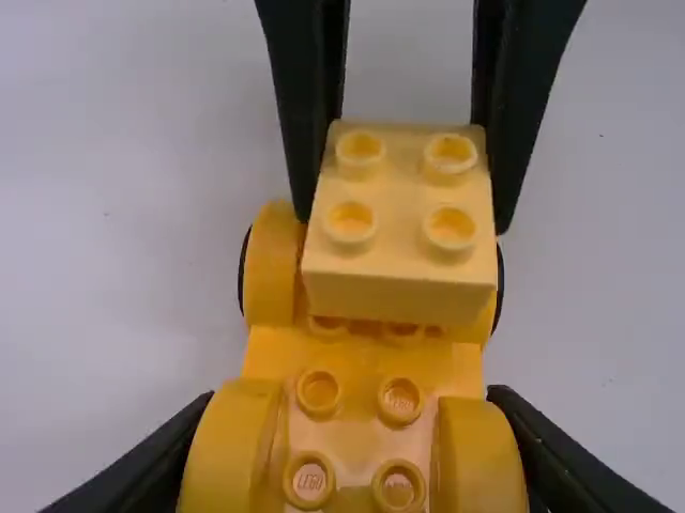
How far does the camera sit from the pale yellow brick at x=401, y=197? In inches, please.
The depth is 3.0 inches.
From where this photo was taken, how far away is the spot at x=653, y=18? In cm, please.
The spot at x=653, y=18 sits about 21.2 centimetres away.
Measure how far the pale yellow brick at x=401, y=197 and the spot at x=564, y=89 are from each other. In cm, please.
Roughly 14.5 centimetres.
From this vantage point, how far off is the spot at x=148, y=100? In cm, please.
Estimated at 17.1 centimetres.
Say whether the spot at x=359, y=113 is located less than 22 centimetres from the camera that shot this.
Yes.
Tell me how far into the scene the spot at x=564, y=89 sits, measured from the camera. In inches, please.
Estimated at 7.0 inches.
